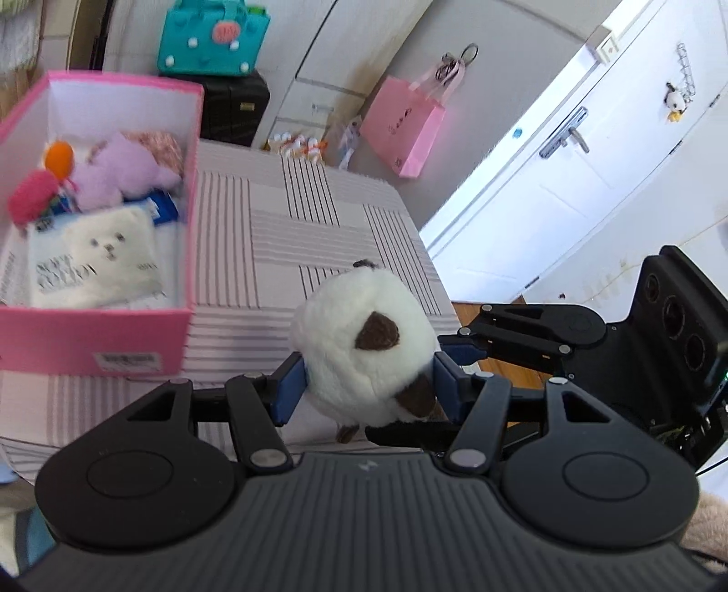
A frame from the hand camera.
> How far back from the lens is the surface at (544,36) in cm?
65.5 centimeters
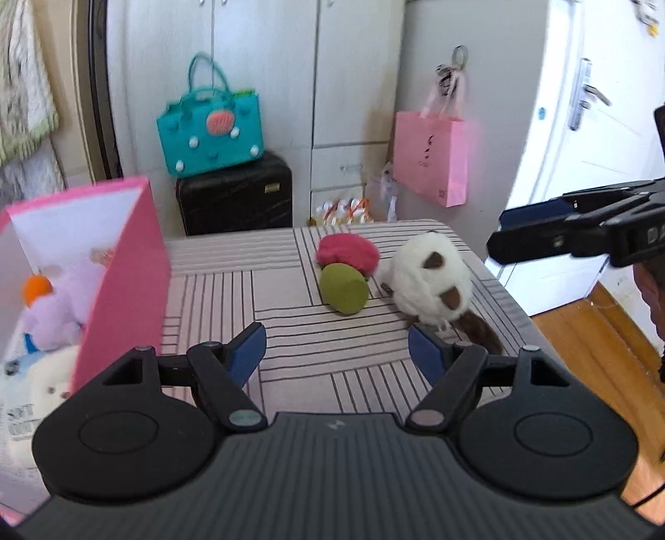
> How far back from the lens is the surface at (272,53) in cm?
83.8 centimeters
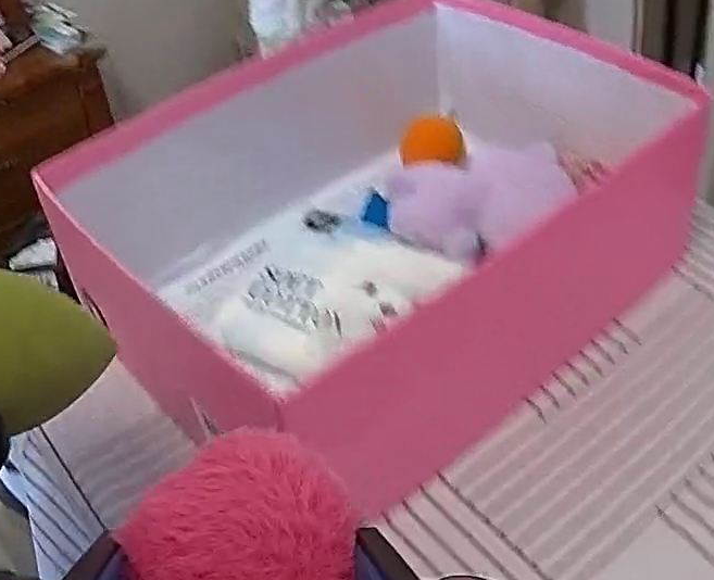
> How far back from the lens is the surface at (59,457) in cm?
37.8 centimeters
